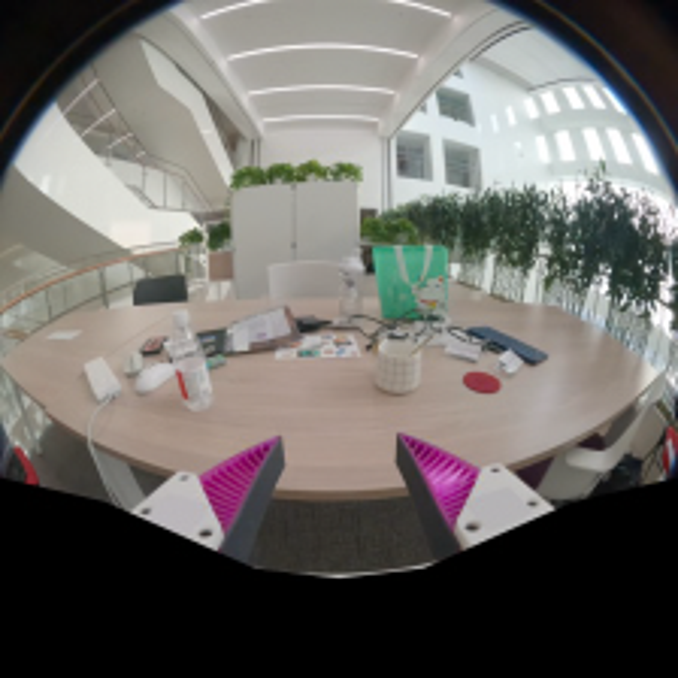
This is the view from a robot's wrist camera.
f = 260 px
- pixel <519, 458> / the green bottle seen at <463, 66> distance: No green bottle in this image
- distance from pixel <283, 398> to pixel <401, 267>: 0.6 m
- white cabinet in frame: Yes
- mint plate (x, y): Not in this picture
